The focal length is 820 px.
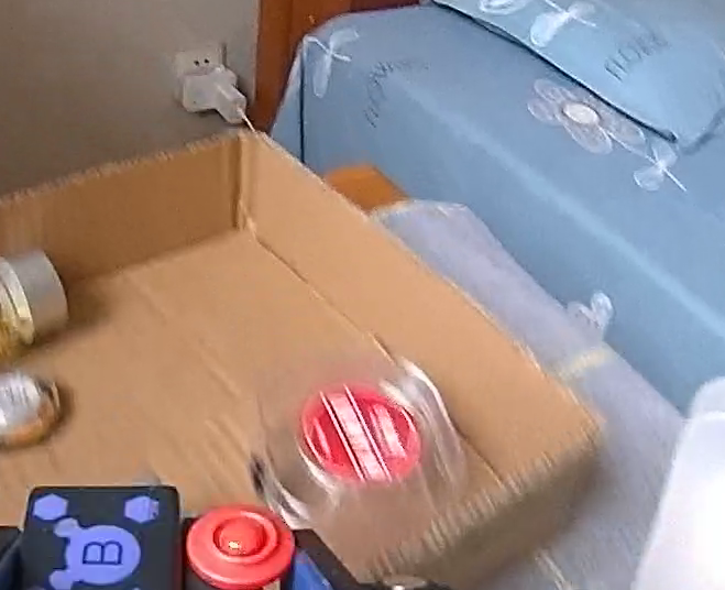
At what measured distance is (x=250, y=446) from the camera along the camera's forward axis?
1.093ft

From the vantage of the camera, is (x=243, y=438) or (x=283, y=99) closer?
(x=243, y=438)

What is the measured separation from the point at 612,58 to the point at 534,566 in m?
0.805

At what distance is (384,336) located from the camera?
15.02 inches

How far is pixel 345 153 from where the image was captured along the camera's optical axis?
3.436 feet

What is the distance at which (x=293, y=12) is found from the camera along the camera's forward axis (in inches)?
41.58

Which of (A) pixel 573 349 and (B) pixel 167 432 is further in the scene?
(A) pixel 573 349

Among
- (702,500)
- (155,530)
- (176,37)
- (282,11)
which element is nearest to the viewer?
(155,530)

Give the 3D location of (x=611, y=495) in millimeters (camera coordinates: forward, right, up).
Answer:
(365, 120, -90)

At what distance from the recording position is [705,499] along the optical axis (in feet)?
0.587

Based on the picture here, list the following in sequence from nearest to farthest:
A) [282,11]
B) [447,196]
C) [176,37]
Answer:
1. [447,196]
2. [282,11]
3. [176,37]

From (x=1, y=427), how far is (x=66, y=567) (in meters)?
0.211

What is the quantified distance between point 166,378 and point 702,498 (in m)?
0.247

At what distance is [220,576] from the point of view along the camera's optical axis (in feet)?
0.409

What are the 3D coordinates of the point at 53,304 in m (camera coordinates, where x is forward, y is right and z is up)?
(0.348, -0.137, -0.003)

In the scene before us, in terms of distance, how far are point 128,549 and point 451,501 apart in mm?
179

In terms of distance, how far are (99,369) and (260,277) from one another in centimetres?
10.4

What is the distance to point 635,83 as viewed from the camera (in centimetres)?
95.4

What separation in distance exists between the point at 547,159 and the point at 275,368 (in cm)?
56.6

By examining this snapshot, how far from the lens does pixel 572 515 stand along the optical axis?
13.85 inches

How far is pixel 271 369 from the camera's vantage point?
14.65 inches

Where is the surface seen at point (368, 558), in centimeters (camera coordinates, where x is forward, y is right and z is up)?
(26.6, 0.4, -8.8)

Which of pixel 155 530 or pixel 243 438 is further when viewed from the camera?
pixel 243 438
